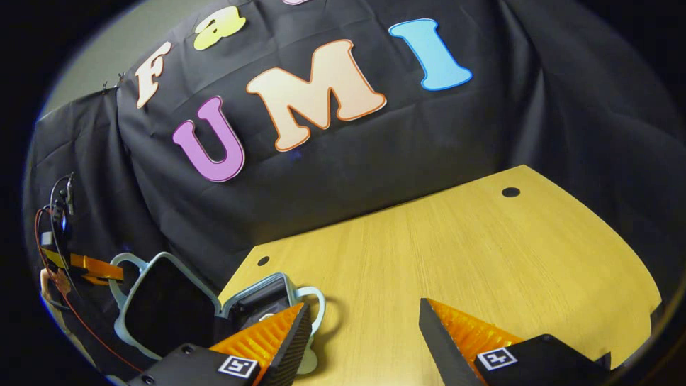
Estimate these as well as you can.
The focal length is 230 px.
For the wooden table at pixel (474,253) versus the spot at pixel (438,323), closer to the camera is the spot at pixel (438,323).
The depth gap between the spot at pixel (513,243) and the farther spot at pixel (363,81) is 20.2 centimetres.
The camera sees the spot at pixel (524,123) at a depth of 53.8 centimetres.
In camera coordinates, the spot at pixel (486,284) has a depth of 31.9 centimetres.
Between the spot at pixel (458,350) and the spot at pixel (404,225), the one that lies farther from the camera is the spot at pixel (404,225).
The wooden table at pixel (474,253) and the spot at pixel (458,350) are 40.6 centimetres apart.
The distance from the spot at pixel (363,81) to the spot at pixel (404,225) is 48.0 centimetres.
